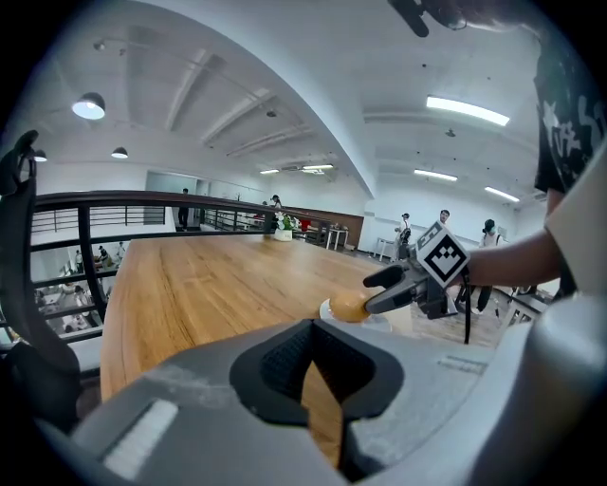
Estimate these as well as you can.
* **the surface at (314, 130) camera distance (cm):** 160.3
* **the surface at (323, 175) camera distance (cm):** 518.4
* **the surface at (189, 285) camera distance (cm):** 26.7
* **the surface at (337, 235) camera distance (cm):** 492.2
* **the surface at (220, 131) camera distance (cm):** 378.7
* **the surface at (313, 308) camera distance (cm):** 29.7
